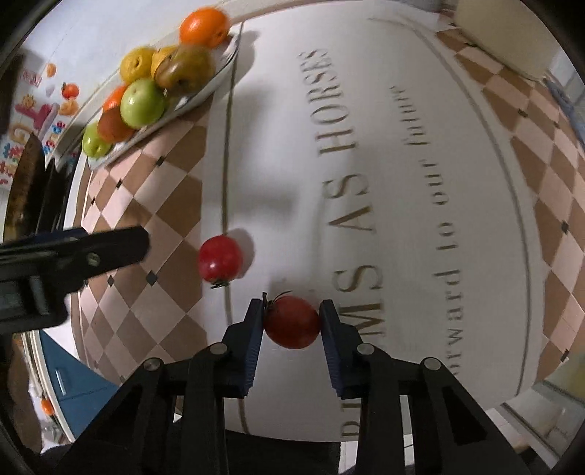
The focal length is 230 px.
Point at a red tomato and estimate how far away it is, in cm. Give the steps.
Location: (220, 253)
Opposite edges: (220, 235), (220, 286)
Apparent size = 286 − 235 = 51 px
Real size ≈ 3.2 cm
Depth = focal length × real size ÷ apparent size = 230 × 3.2 ÷ 51 = 14.4 cm
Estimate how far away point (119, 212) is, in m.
0.20
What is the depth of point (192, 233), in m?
0.17
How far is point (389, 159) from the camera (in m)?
0.14
